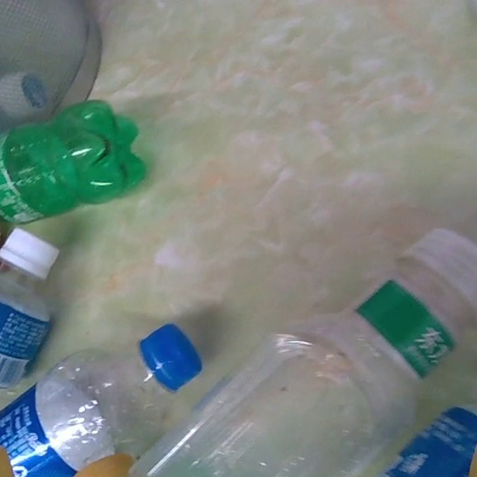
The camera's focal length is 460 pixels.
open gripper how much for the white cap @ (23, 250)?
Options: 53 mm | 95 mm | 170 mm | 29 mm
29 mm

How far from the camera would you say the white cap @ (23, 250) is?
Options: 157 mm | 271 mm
271 mm

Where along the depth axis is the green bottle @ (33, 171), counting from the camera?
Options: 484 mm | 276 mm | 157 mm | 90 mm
276 mm

